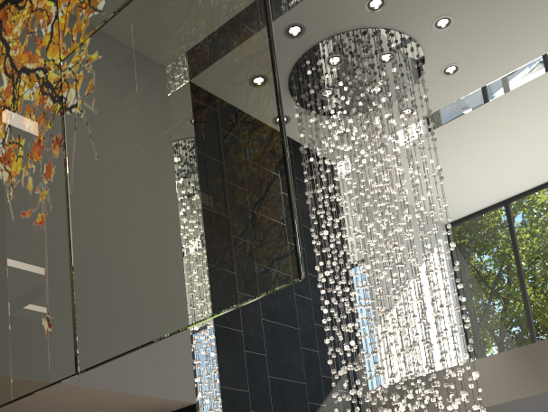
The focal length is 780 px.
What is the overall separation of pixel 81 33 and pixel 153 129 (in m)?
0.30

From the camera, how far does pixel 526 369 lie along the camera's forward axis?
7.45 m

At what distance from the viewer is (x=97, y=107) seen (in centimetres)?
133

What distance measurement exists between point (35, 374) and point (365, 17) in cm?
643

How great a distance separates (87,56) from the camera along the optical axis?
1.39m

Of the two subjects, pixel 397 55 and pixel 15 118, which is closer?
pixel 15 118

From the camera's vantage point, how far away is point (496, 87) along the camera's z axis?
8461mm

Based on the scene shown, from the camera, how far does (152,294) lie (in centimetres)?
112

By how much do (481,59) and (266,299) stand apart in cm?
308

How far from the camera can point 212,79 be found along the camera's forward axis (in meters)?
1.15

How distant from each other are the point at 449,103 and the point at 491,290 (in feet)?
9.99

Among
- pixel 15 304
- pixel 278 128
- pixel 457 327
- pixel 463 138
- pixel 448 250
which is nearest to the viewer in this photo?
pixel 278 128

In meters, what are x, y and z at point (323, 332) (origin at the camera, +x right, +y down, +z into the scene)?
(0.51, 1.28, 7.91)

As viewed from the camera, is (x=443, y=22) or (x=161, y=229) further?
(x=443, y=22)

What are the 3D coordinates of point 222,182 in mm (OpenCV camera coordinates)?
(-69, -28, 1080)

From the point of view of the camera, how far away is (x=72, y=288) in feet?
4.11

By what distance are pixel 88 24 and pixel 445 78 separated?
7.16 m

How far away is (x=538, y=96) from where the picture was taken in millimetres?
8705

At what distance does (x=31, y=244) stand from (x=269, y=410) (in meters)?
5.70

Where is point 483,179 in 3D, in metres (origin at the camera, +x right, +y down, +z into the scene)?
(2.62, -0.30, 10.19)

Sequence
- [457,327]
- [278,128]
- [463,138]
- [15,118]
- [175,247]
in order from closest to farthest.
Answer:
[278,128], [175,247], [15,118], [463,138], [457,327]

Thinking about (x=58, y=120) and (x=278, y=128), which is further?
(x=58, y=120)

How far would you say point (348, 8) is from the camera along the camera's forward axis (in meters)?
7.19
